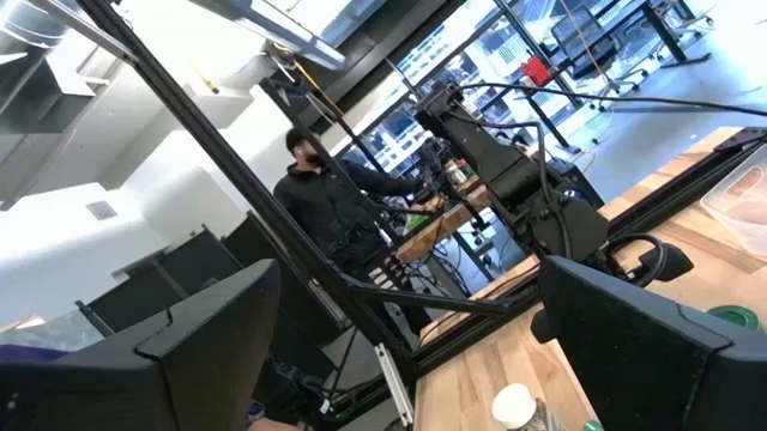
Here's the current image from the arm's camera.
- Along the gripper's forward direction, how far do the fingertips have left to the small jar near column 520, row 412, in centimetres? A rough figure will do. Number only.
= 19
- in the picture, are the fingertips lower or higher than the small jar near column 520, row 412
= Higher
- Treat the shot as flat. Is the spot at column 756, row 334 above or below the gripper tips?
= Below
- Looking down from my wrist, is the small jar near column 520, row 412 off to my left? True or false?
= False
